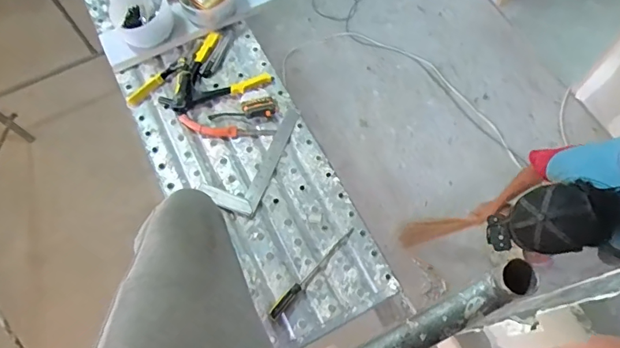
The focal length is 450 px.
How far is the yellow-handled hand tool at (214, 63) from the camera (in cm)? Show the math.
Opposite edges: (163, 101), (275, 101)
Actual span parallel to the image plane ≈ 28.7 cm
Apparent span = 275 - 163 = 112 px
Distance from the camera = focal length × actual span / apparent span = 450 × 28.7 / 112 = 115.3 cm
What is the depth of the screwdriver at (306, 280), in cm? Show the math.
Opposite edges: (353, 227), (270, 317)
Actual span parallel to the image plane ≈ 26.1 cm
Apparent span = √((353 - 270)² + (317 - 227)²) = 122 px
Distance from the camera = focal length × actual span / apparent span = 450 × 26.1 / 122 = 96.3 cm
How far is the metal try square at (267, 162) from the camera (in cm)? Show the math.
Opposite edges: (206, 194), (299, 114)
Actual span parallel to the image plane ≈ 29.6 cm
Apparent span = √((299 - 206)² + (194 - 114)²) = 123 px
Distance from the camera = focal length × actual span / apparent span = 450 × 29.6 / 123 = 108.3 cm
